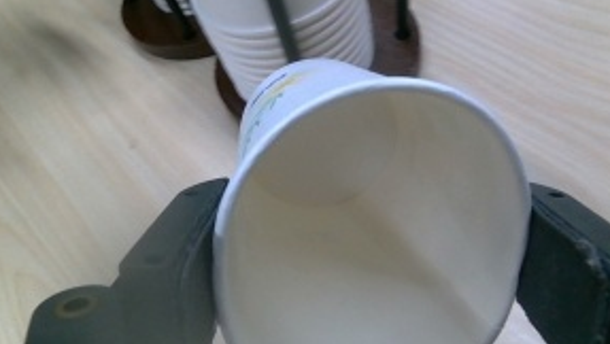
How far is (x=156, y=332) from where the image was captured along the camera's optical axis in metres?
0.068

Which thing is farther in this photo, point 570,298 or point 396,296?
point 396,296

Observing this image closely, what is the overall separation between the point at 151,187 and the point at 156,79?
0.073m

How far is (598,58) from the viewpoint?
0.207m

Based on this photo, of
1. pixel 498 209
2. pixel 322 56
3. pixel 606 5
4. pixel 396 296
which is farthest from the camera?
pixel 606 5

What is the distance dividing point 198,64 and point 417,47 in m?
0.124

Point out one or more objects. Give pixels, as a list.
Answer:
- white printed paper cup [370, 247]

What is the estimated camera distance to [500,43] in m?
0.225

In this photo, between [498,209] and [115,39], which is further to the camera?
[115,39]

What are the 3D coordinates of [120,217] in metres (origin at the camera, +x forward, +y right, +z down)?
(0.228, -0.089, 0.022)

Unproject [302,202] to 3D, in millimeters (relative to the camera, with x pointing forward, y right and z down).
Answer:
(161, 0, 11)

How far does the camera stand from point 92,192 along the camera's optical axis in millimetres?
240

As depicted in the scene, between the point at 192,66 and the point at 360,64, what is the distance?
0.107 meters

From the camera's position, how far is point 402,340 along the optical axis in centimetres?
9.5

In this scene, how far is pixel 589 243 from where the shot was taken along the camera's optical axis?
7.0 centimetres

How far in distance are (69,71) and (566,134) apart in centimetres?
28.2

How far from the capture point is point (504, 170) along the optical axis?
0.083 m

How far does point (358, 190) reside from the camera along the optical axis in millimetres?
162
